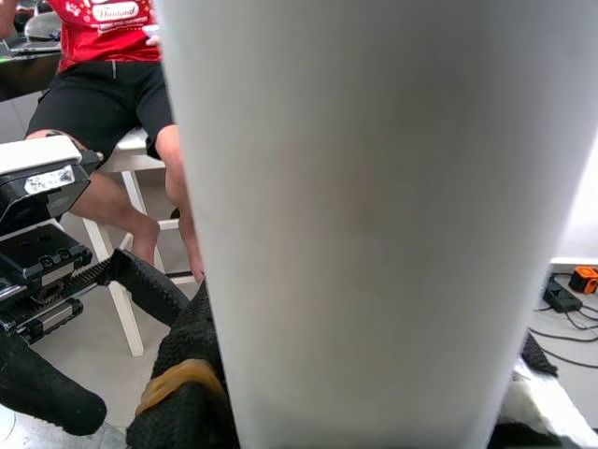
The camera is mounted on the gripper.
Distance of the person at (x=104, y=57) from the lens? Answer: The depth is 36.9 in.
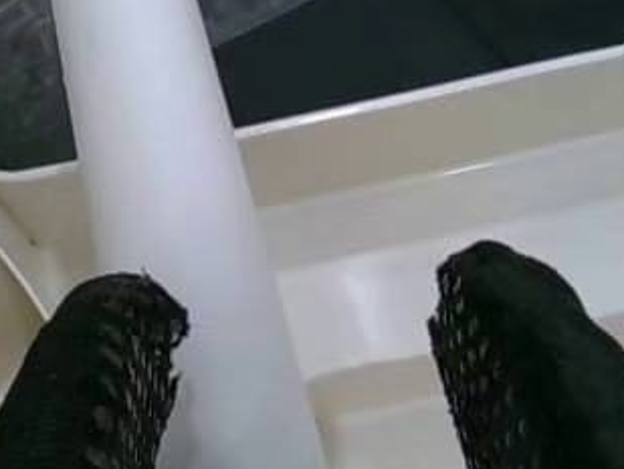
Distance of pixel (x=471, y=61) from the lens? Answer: The depth is 8.1 in.
